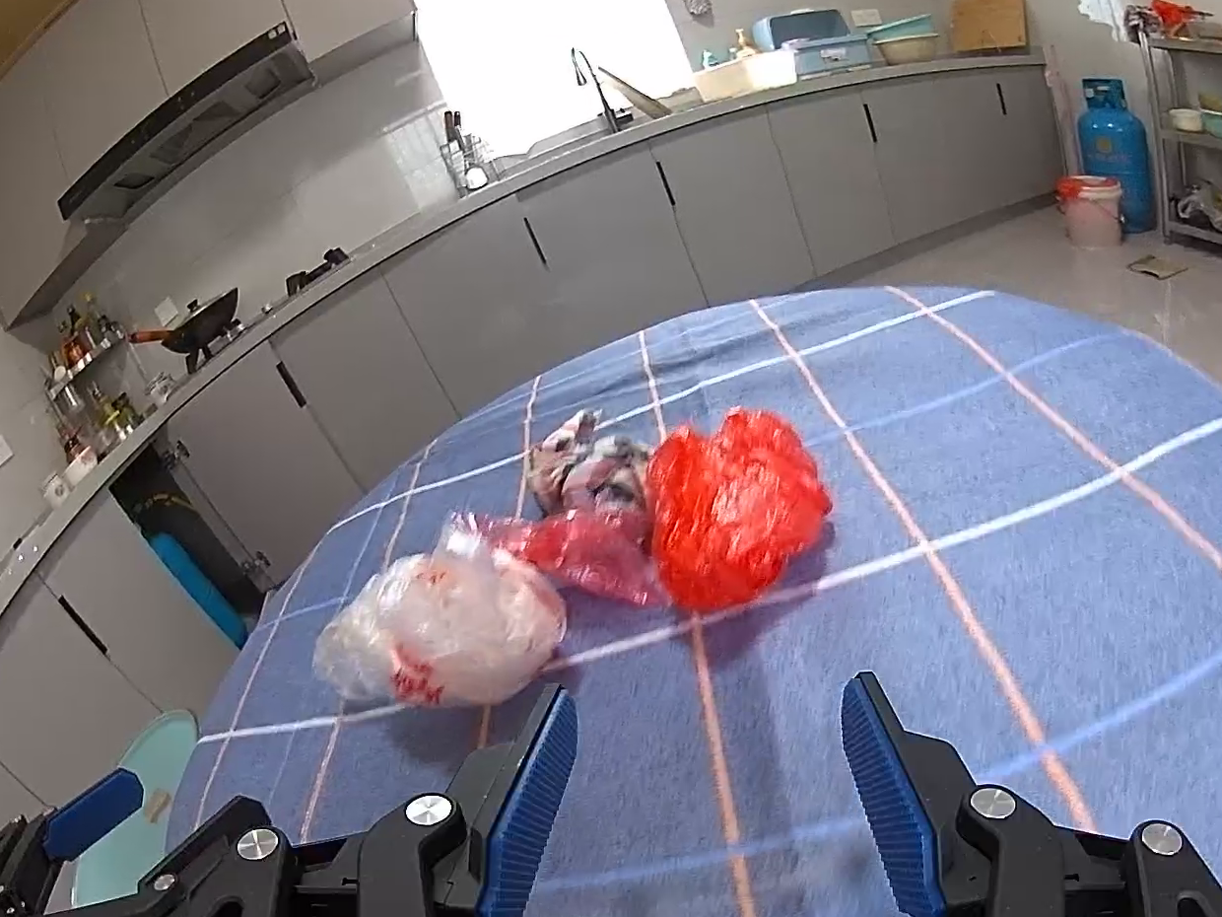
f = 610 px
1. Dragging the gas cylinder seen at (1113,143) to the right in the image: away from the centre or toward the centre? Answer in JSON.
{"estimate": "away from the centre"}
2. Rotate the picture 90 degrees anticlockwise: which edge, top or bottom, is the bucket seen at (1091,200) now closer to? Answer in JSON.
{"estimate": "top"}
